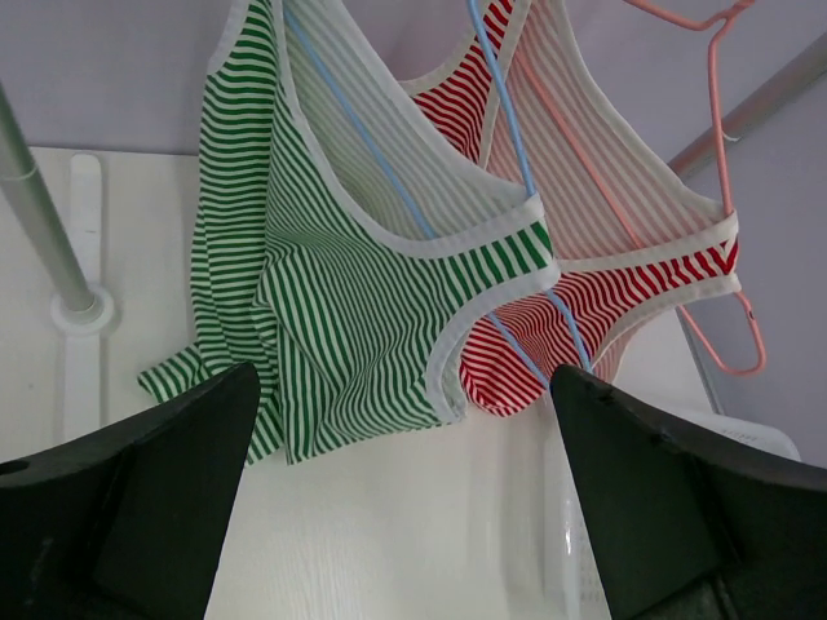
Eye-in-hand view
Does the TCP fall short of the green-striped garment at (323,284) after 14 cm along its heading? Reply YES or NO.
YES
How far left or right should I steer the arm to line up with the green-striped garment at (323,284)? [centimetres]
left: 8 cm
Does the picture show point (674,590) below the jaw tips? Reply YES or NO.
YES
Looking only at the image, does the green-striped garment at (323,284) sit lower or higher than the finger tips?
higher
